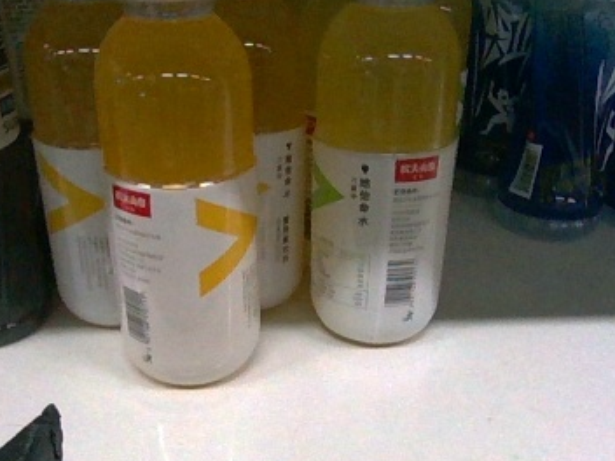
The distance between the lens and the spot at x=138, y=276 is 28.2 centimetres.
From the viewpoint of this photo, the spot at x=198, y=393 is 30.6 centimetres away.
The actual distance between the white shelf @ x=407, y=418 and the spot at x=507, y=264 is close to 15.5 centimetres.
The white shelf @ x=407, y=418 appears at a camera distance of 30.0 centimetres.
Measured point to point, the spot at x=198, y=393 and the spot at x=9, y=100 are 15.8 centimetres apart.
